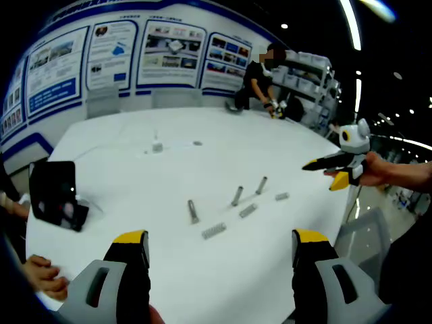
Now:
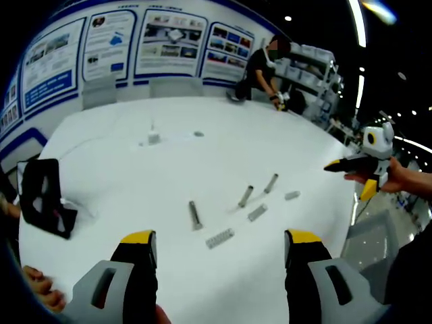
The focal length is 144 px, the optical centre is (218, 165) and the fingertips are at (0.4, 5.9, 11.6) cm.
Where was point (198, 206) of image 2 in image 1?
[196, 204]
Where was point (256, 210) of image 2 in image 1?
[247, 208]
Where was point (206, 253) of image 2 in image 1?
[201, 243]
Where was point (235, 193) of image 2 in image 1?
[229, 194]
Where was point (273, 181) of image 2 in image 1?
[263, 184]
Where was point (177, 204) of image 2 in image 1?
[177, 202]
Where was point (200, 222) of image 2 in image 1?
[197, 217]
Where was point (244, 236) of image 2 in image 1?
[236, 230]
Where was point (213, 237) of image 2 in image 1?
[208, 230]
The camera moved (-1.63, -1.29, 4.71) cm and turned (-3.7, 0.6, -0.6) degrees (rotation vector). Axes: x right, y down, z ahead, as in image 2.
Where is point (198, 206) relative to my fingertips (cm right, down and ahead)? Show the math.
Match in image 1: (196, 204)
Lens distortion: small
Without the rotation = (196, 204) rotated by (3.7, -0.6, 0.6) degrees = (194, 194)
Disparity in y = 194 − 206 = -12 px
Pixels from centre = 194 − 165 = 29 px
Depth = (focal length × move down − pixels from centre × move ahead) ÷ disparity = (144 × (-1.29) − 29 × 4.71) ÷ (-12) = (-185.76 − 136.59) ÷ (-12) = -322.35 ÷ (-12) = 26.9 cm
Right of the camera ≈ -3.8 cm
Down from the camera ≈ 8.0 cm
From the fingertips = (right, down, depth) − fingertips = (-3.8, 8.0, 26.9) − (0.4, 5.9, 11.6) = (-4.2, 2.1, 15.3) cm
Between the fingers? no
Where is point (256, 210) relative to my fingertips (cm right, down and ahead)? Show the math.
Match in image 1: (247, 208)
Lens distortion: small
Without the rotation = (247, 208) rotated by (3.7, -0.6, 0.6) degrees = (245, 198)
Disparity in y = 198 − 210 = -12 px
Pixels from centre = 198 − 165 = 33 px
Depth = (focal length × move down − pixels from centre × move ahead) ÷ disparity = (144 × (-1.29) − 33 × 4.71) ÷ (-12) = (-185.76 − 155.43) ÷ (-12) = -341.19 ÷ (-12) = 28.4 cm
Right of the camera ≈ 8.1 cm
Down from the camera ≈ 9.5 cm
From the fingertips = (right, down, depth) − fingertips = (8.1, 9.5, 28.4) − (0.4, 5.9, 11.6) = (7.7, 3.6, 16.8) cm
Between the fingers? no
